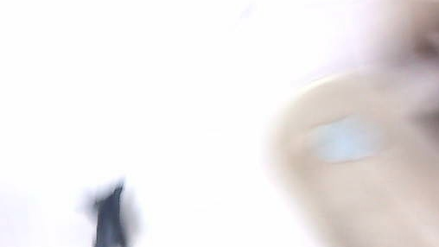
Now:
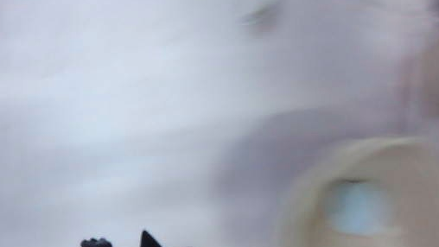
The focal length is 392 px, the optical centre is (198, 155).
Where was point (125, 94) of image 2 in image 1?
[144, 100]
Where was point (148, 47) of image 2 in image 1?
[155, 70]
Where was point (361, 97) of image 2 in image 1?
[315, 69]
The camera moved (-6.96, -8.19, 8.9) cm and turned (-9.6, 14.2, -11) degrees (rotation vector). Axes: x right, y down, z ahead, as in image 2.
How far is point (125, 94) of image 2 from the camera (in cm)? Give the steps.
Same point in image 1: (144, 100)
Lens distortion: small
With the camera's turn undone = (144, 100) rotated by (9.6, -14.2, 11) degrees = (55, 4)
Parallax in y = 4 - 94 = -90 px
Pixels from centre = 4 - 155 = -151 px
Depth = (focal length * move down - pixels from centre * move ahead) / parallax = (392 * (-8.19) - (-151) * 8.9) / (-90) = (-3210.48 - (-1343.9)) / (-90) = -1866.58 / (-90) = 20.7 cm
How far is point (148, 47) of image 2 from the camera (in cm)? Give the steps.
Same point in image 1: (155, 70)
Lens distortion: small
With the camera's turn undone = (155, 70) rotated by (9.6, -14.2, 11) degrees = (73, -27)
Parallax in x = 73 - 148 = -75 px
Pixels from centre = 73 - 198 = -125 px
Depth = (focal length * move right - pixels from centre * move ahead) / parallax = (392 * (-6.96) - (-125) * 8.9) / (-75) = (-2728.32 - (-1112.5)) / (-75) = -1615.82 / (-75) = 21.5 cm
